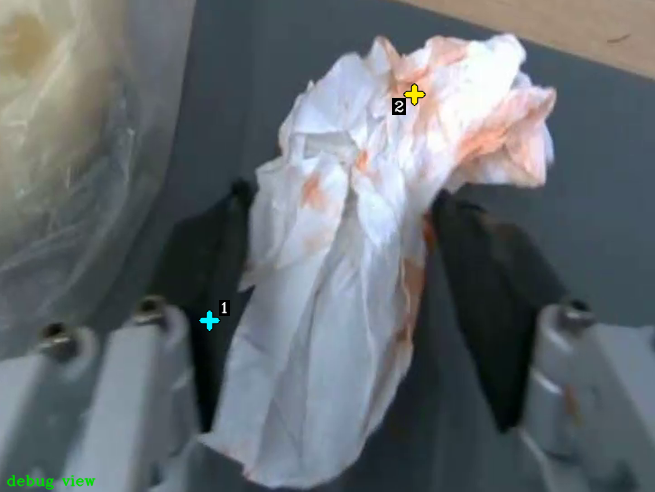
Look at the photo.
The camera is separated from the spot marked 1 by 3 inches.
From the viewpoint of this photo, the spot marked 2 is 5 inches away.
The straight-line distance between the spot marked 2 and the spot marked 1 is 3 inches.
